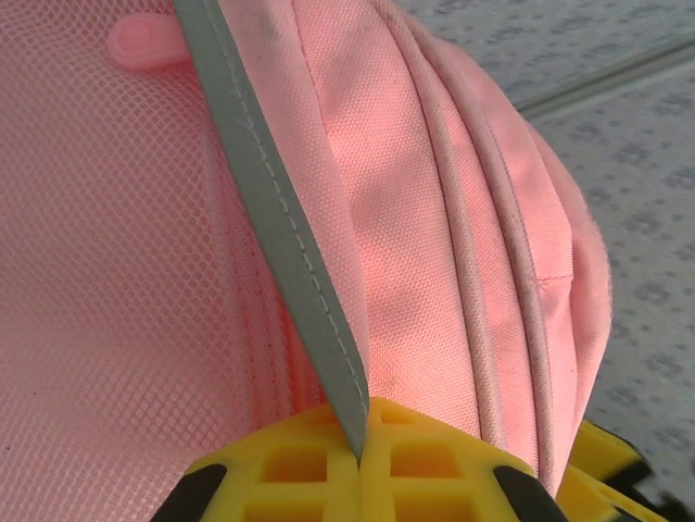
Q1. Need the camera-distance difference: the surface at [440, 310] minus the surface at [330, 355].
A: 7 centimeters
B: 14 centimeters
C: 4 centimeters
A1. C

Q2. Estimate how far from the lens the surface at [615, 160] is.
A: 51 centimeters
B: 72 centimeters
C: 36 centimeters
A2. B

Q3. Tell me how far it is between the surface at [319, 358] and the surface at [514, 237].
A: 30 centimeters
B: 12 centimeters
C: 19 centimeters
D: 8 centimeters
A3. D

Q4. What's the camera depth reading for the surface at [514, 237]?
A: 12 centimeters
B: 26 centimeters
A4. A

